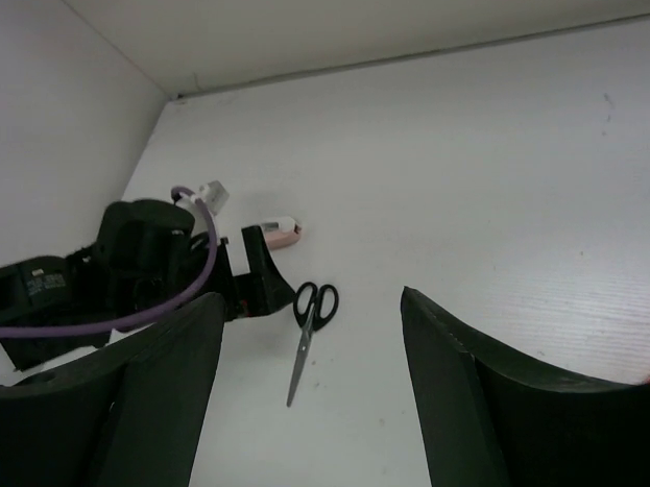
<question>Which is more close to camera, the pink-white eraser near (284, 236) or the spot at pixel (76, 21)?</question>
<answer>The pink-white eraser near (284, 236)</answer>
<question>The spot at pixel (316, 477) vs the spot at pixel (508, 88), which is nearer the lens?</question>
<answer>The spot at pixel (316, 477)</answer>
<question>Which of the spot at pixel (331, 354) and the spot at pixel (182, 331) is the camera farther from?</question>
<answer>The spot at pixel (331, 354)</answer>
<question>Depth reading at the spot at pixel (639, 284)? A rough figure will do.</question>
<answer>394 mm</answer>
